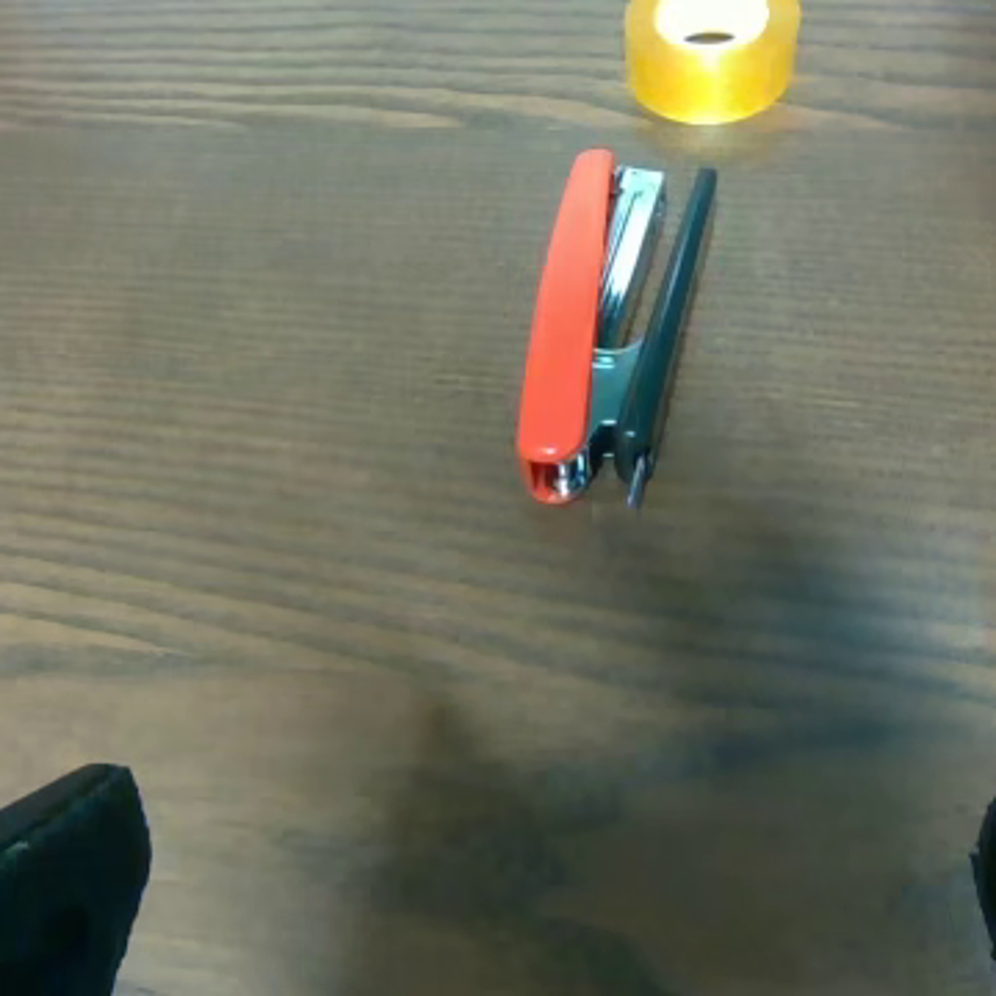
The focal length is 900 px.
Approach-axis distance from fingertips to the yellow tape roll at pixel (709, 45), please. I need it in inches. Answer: 8.5 in
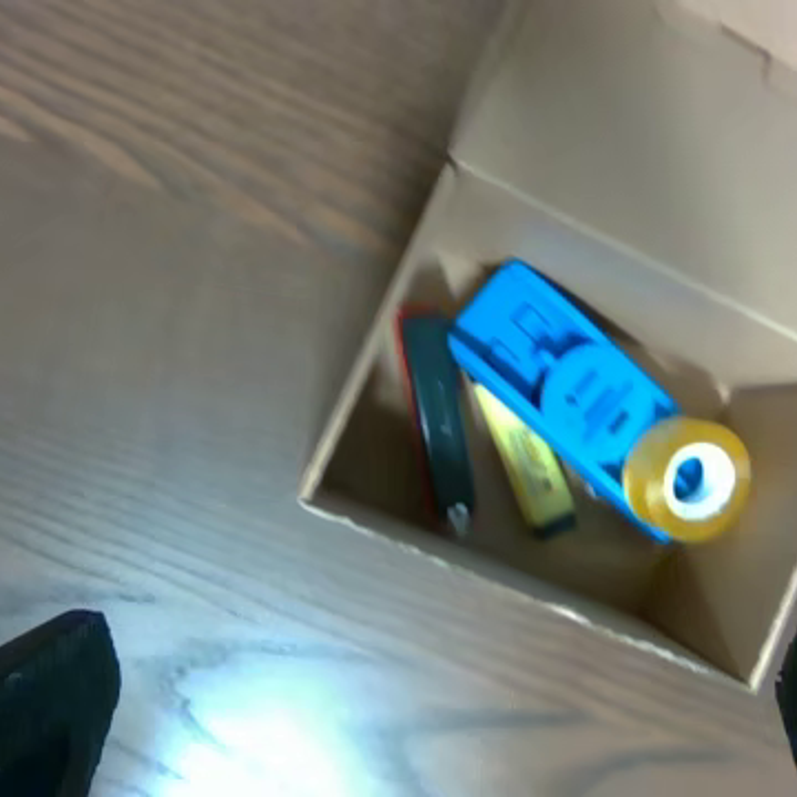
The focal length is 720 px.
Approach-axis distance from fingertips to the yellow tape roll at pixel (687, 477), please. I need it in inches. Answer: 7.9 in
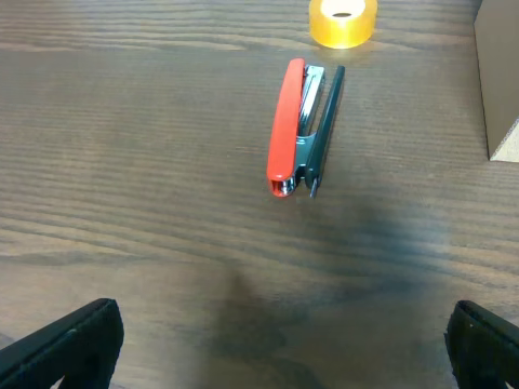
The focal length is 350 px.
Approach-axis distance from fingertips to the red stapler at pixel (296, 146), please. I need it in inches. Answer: 5.0 in
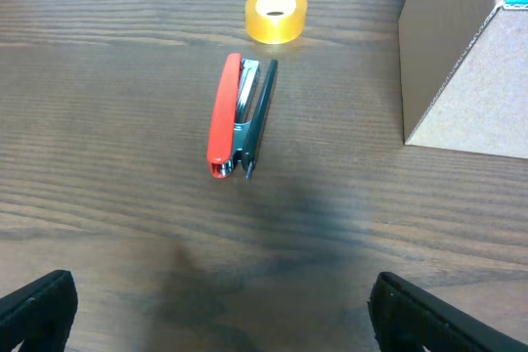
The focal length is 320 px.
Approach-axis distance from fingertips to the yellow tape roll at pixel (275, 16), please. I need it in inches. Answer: 8.5 in
